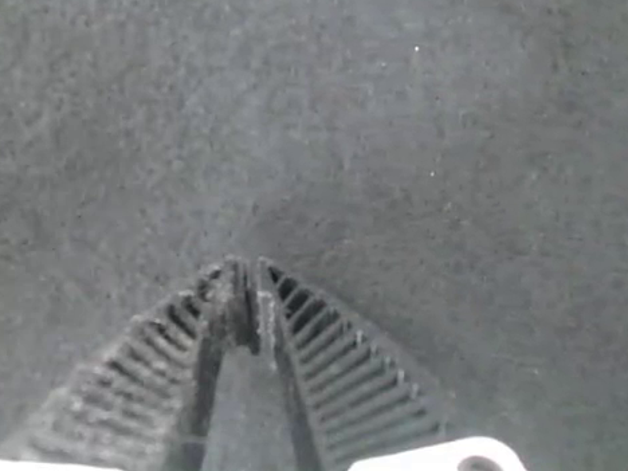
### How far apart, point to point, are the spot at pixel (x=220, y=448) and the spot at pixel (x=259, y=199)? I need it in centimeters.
Roughly 5.5 cm

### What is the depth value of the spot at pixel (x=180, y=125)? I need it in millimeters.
Roughly 130 mm

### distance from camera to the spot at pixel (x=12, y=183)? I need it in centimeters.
Roughly 12.9 cm

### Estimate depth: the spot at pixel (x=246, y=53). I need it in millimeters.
Roughly 130 mm

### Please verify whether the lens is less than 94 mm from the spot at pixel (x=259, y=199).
No

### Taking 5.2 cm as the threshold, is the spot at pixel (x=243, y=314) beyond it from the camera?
Yes

